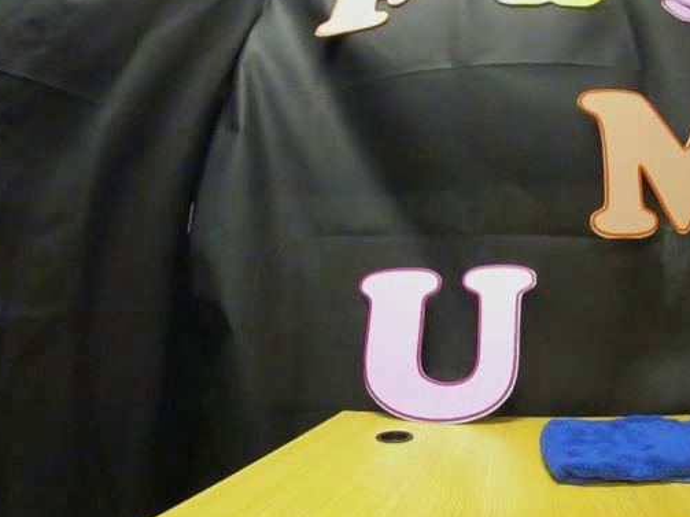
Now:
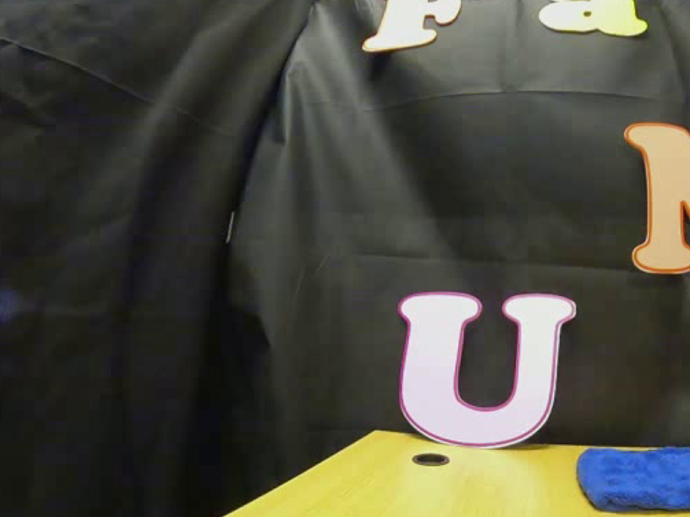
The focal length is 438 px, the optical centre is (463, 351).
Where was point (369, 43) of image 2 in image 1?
[322, 28]
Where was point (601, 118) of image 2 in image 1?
[554, 87]
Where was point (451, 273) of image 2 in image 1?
[411, 249]
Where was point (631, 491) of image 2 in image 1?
[592, 462]
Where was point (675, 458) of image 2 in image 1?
[642, 427]
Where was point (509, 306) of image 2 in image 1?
[469, 278]
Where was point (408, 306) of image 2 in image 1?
[368, 284]
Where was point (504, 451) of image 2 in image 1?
[468, 426]
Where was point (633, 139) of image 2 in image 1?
[586, 105]
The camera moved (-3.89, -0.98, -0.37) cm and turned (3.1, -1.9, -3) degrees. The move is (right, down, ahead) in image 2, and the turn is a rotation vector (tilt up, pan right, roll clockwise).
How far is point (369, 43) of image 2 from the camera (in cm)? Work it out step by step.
Same point in image 1: (322, 28)
Lens distortion: too large to triangulate
Estimated depth ≈ 77.8 cm
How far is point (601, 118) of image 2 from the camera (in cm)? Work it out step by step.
Same point in image 1: (554, 87)
Lens distortion: too large to triangulate
Estimated depth ≈ 68.9 cm
